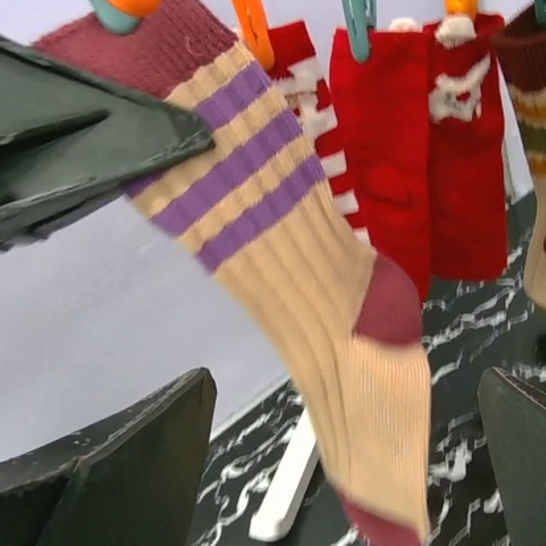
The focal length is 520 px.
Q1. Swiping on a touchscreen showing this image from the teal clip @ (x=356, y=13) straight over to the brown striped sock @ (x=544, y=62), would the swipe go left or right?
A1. right

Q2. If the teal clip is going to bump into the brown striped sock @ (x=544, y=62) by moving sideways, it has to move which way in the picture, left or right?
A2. right

